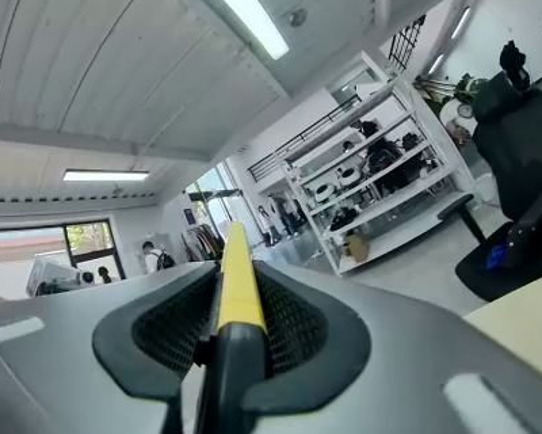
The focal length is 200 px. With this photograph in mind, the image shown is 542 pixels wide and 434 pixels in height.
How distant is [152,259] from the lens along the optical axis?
306.5cm

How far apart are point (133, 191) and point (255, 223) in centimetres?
465.2

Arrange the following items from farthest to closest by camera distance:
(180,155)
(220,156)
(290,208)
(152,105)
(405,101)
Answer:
(290,208)
(220,156)
(180,155)
(405,101)
(152,105)

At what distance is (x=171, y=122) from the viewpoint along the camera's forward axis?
230.4 centimetres

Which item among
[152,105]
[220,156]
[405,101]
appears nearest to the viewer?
[152,105]

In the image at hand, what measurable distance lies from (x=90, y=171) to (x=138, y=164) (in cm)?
113.1

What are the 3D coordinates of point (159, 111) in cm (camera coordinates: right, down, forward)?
(-134.6, -123.1, 198.4)

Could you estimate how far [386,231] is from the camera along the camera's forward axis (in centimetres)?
299.1

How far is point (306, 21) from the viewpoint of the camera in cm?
167.9

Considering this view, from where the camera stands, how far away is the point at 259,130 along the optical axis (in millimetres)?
3362

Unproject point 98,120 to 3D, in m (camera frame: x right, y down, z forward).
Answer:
(-1.865, -0.960, 1.536)

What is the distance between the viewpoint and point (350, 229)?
2.75 metres

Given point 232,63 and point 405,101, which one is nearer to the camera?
point 232,63

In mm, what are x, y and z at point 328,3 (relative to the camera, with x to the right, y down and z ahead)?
(799, -2345, 1521)

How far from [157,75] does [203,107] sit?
931 millimetres

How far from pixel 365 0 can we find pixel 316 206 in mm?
2926

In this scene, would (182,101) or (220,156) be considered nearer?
(182,101)

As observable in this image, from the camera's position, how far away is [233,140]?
11.615 feet

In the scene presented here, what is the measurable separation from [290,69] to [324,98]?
21.633 ft

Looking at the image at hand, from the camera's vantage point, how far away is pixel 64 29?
21.65 inches

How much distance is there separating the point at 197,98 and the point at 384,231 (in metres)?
3.28

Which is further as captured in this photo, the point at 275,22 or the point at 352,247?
the point at 352,247

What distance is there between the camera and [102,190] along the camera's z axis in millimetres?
2991
